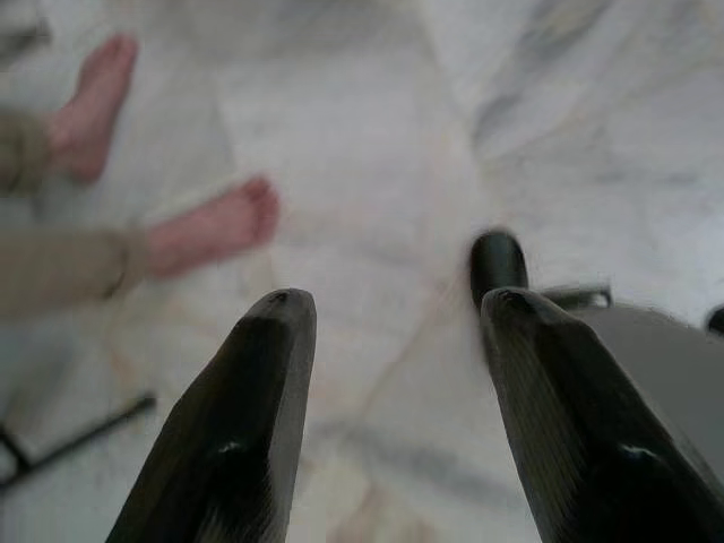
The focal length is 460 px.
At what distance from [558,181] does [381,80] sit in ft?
0.928

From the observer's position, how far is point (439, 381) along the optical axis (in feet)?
2.091

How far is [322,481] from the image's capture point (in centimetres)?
66.6

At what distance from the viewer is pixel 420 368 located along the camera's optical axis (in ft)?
2.107

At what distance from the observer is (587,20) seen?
2.005ft

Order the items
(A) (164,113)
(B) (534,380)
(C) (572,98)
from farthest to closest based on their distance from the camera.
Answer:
(A) (164,113), (C) (572,98), (B) (534,380)

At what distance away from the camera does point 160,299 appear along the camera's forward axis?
30.90 inches

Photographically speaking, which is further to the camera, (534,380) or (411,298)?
(411,298)

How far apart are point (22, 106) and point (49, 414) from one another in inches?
22.27

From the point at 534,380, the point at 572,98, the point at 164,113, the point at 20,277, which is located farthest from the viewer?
the point at 164,113

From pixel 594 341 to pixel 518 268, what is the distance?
0.549 meters

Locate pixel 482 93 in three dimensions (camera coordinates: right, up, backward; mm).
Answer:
(159, 247, -632)

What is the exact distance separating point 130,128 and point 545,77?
0.662 m

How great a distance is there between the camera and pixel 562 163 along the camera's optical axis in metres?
0.612

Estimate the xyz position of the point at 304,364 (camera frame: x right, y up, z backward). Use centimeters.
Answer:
(-1.2, -1.8, -9.0)

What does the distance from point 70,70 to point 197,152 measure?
1.041 ft

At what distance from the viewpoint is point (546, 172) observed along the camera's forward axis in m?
0.615

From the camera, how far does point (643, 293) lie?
589mm

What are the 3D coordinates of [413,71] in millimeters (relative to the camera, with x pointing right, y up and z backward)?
(66, 284, -650)

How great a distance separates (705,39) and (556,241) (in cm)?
31.6

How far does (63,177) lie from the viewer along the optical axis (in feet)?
2.693

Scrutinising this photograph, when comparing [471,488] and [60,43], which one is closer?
[471,488]

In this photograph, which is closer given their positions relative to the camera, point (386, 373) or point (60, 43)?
point (386, 373)
